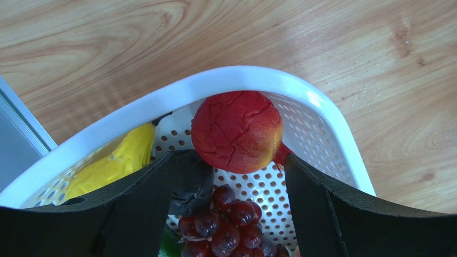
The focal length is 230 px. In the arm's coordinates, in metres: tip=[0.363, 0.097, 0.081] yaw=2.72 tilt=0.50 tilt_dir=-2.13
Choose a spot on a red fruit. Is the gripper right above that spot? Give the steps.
Red fruit: at (237, 123)
Spot straight below the gripper: (230, 157)
Gap right in the image ≈ 0.004 m
Gap up in the image ≈ 0.023 m
Image right, in the arm's axes = (cos(yaw), sin(yaw)) = (cos(2.72), sin(2.72)) = (-0.912, 0.409)
Image up, in the arm's axes = (-sin(yaw), cos(yaw)) = (-0.409, -0.912)
Move = gap right * image right + gap up * image up = 0.004 * (-0.912, 0.409) + 0.023 * (-0.409, -0.912) = (-0.013, -0.019) m
New position = tip + move = (0.363, 0.097) + (-0.013, -0.019) = (0.350, 0.078) m
Length of the move = sqrt((-0.013)^2 + (-0.019)^2) = 0.023 m
Lined up (within 0.02 m)? 0.023 >= 0.02, so no
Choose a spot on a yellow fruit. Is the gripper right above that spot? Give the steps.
Yellow fruit: at (129, 158)
Spot straight below the gripper: (230, 157)
Gap right in the image ≈ -0.075 m
Gap up in the image ≈ -0.012 m
Image right, in the arm's axes = (cos(yaw), sin(yaw)) = (cos(2.72), sin(2.72)) = (-0.912, 0.409)
Image up, in the arm's axes = (-sin(yaw), cos(yaw)) = (-0.409, -0.912)
Move = gap right * image right + gap up * image up = -0.075 * (-0.912, 0.409) + (-0.012) * (-0.409, -0.912) = (0.073, -0.020) m
New position = tip + move = (0.363, 0.097) + (0.073, -0.020) = (0.436, 0.077) m
Length of the move = sqrt(0.073^2 + (-0.020)^2) = 0.076 m
Lined up (within 0.02 m)? 0.076 >= 0.02, so no
